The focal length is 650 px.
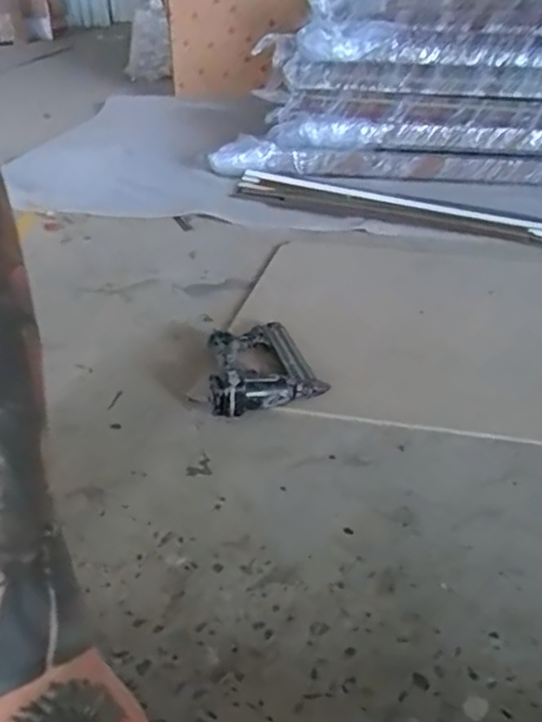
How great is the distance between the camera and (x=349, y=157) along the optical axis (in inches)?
69.52

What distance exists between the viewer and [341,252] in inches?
61.29

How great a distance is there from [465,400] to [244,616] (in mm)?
690

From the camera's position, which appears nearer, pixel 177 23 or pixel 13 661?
pixel 13 661

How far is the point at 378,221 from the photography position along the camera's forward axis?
1.52 m

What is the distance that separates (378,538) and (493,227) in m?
0.98

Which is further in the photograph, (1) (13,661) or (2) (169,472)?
(2) (169,472)

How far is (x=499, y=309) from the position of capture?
1.29 metres

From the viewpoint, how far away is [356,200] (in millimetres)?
1625

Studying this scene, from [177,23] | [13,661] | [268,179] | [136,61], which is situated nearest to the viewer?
[13,661]

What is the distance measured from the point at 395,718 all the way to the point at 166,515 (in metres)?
0.33

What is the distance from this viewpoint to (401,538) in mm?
745

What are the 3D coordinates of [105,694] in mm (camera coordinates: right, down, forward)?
(-69, 139, 266)

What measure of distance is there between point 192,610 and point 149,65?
2539 mm

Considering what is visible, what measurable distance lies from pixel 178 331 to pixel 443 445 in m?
0.52

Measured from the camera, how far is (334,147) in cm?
173.8

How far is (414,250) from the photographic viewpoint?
1.42 metres

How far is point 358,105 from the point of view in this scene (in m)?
1.81

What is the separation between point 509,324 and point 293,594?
82.4cm

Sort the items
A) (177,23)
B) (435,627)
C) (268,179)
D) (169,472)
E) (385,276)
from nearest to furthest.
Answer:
(435,627), (169,472), (385,276), (268,179), (177,23)

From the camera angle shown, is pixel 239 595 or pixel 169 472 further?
pixel 169 472

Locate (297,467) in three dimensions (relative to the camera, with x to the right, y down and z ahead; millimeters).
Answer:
(34, 137, 828)

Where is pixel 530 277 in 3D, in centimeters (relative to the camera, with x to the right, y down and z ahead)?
(52.3, -16.7, 131.8)
